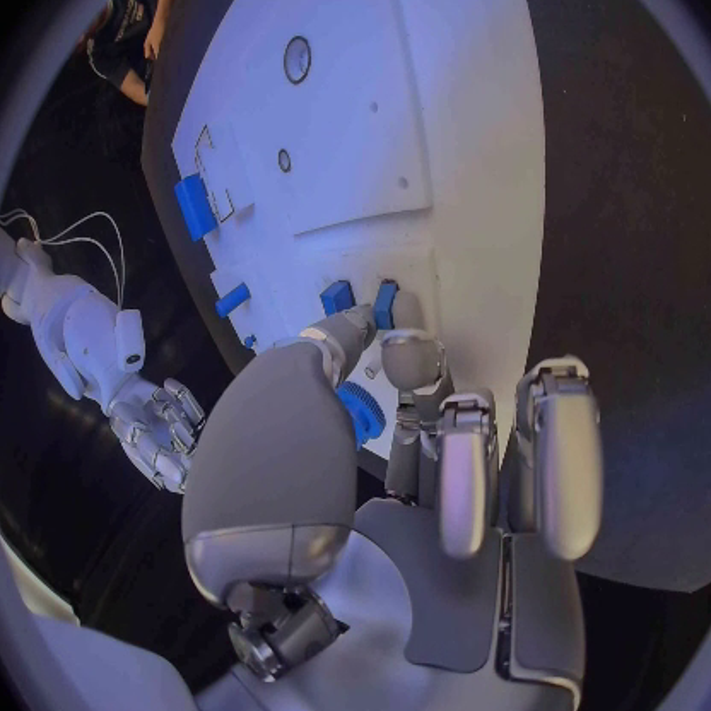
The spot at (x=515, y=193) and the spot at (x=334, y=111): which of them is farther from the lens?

the spot at (x=334, y=111)

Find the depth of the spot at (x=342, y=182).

116mm

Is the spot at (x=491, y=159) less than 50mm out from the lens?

nope

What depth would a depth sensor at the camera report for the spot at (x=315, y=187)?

128mm

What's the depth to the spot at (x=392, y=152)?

94mm

